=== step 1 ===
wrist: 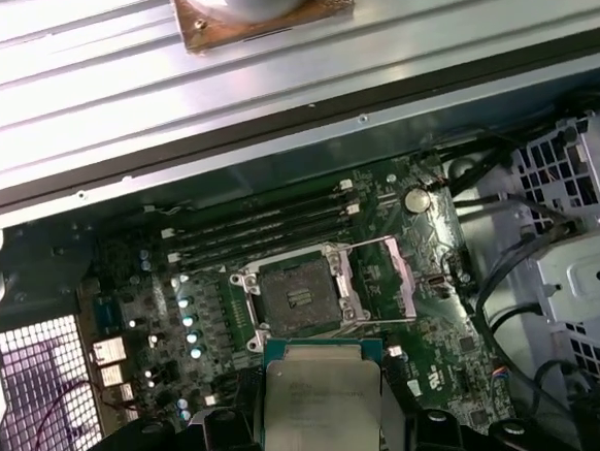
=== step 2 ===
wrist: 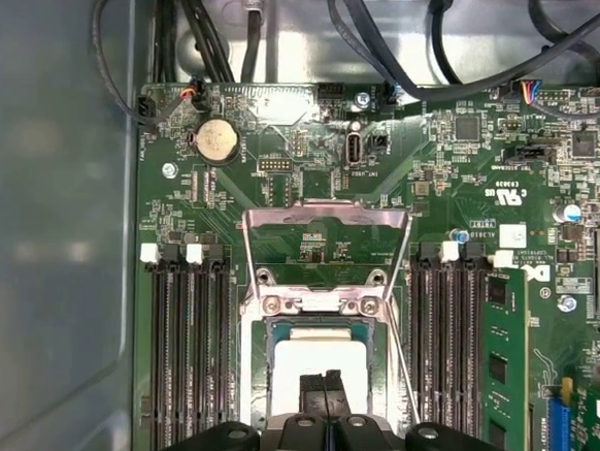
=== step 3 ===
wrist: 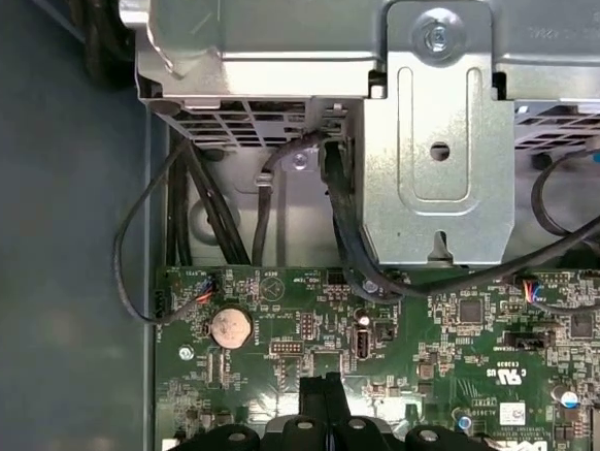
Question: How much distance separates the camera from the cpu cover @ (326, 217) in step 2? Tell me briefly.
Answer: Estimated at 7.8 inches.

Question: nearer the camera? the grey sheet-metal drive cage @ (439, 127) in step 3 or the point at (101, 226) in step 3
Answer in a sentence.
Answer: That's the grey sheet-metal drive cage @ (439, 127) in step 3.

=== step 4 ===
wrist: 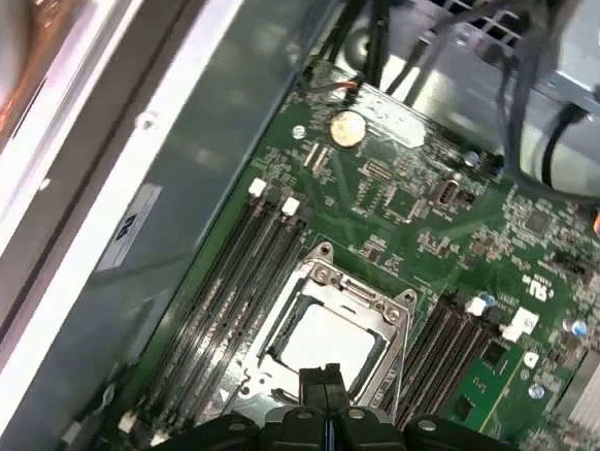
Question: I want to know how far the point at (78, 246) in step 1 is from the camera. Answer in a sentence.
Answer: I'd estimate 10.9 inches.

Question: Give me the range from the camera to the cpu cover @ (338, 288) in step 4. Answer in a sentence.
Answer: That's 9.1 inches.

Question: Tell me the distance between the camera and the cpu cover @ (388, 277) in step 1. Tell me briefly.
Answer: 13.2 inches.

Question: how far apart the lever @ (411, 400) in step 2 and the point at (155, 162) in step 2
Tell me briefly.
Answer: approx 6.7 inches

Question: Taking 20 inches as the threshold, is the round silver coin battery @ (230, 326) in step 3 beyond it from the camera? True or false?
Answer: false

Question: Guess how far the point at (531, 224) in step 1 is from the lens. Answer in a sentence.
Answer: The camera is 13.5 inches from the point at (531, 224) in step 1.

